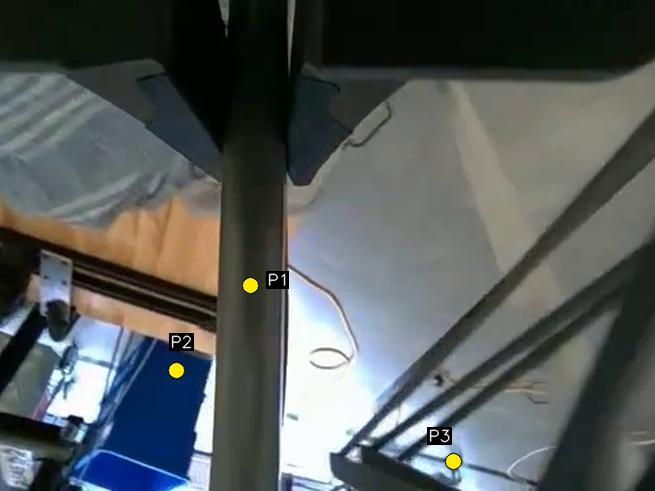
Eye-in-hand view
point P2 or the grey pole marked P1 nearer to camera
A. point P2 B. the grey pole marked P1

B.

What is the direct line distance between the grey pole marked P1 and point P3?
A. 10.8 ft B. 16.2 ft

A.

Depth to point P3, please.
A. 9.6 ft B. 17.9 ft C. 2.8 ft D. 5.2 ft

A.

